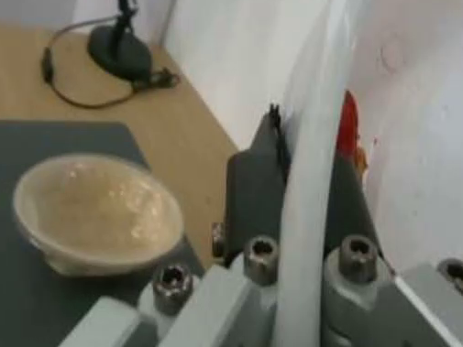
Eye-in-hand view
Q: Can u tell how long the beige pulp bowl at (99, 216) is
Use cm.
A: 21.3 cm or so.
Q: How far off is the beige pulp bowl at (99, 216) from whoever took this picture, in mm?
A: I'd say 618 mm.
